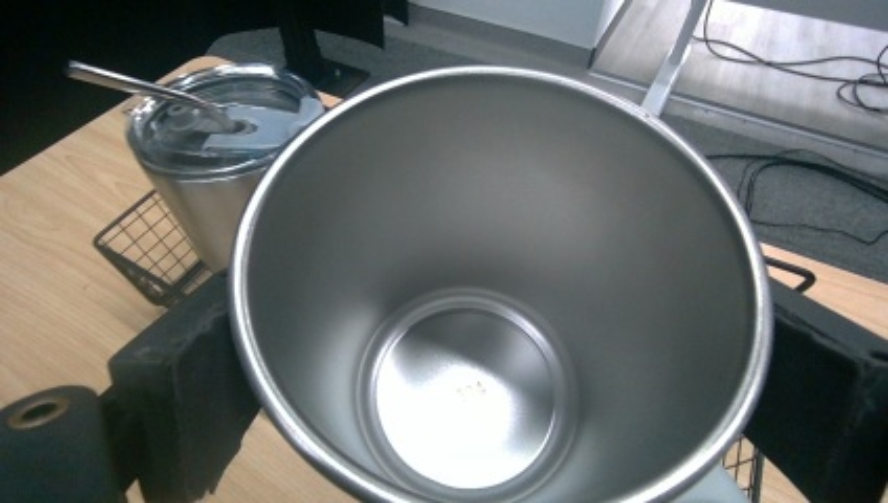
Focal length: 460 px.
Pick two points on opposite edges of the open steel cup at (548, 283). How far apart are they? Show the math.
Real size: about 8.0 cm
Endpoints: (229, 283), (767, 283)
Size in pixels = 767 - 229 = 538 px
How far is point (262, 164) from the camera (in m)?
0.192
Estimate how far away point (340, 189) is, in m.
0.089
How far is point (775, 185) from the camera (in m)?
1.307
